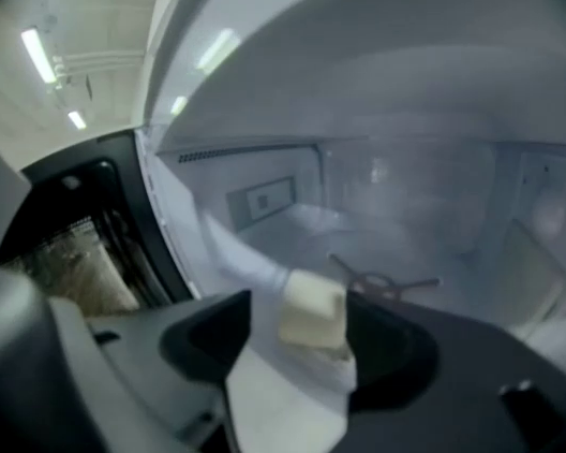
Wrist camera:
the spot at pixel (269, 248) vs the spot at pixel (246, 295) nearer = The spot at pixel (246, 295).
the spot at pixel (246, 295) distance from the spot at pixel (366, 278) = 16.2 centimetres.
the spot at pixel (303, 323) camera distance = 11.7 centimetres.
